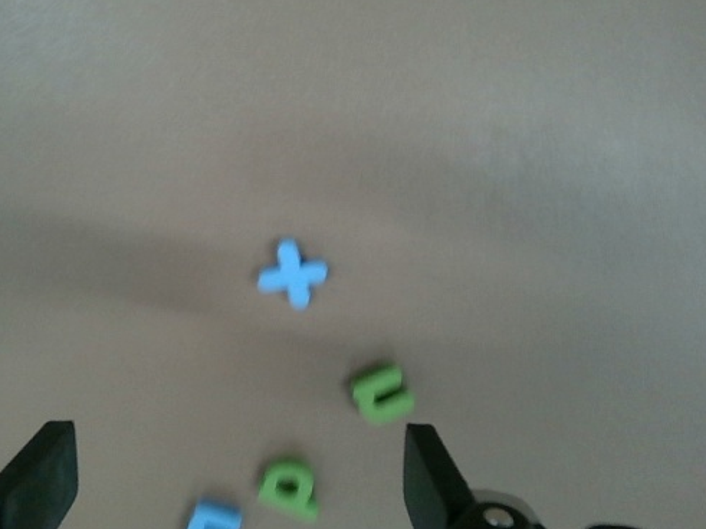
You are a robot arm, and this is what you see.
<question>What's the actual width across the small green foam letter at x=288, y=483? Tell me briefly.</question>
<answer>About 1.0in across.</answer>
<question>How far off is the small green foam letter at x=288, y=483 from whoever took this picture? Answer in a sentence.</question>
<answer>I'd say 10.9in.</answer>
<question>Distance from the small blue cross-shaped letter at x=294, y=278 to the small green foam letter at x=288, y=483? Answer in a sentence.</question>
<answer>The distance is about 4.3in.</answer>
